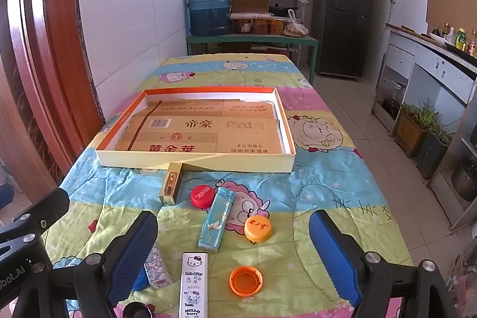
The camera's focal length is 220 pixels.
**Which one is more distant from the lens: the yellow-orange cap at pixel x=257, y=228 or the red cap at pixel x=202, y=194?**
The red cap

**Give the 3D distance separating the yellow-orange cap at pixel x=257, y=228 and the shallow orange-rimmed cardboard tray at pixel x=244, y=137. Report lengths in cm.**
17.5 cm

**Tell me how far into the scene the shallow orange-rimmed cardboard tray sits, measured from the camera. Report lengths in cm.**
36.3 cm

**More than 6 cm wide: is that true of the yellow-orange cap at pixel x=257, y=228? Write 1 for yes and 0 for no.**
0

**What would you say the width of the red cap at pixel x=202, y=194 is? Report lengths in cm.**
2.9 cm

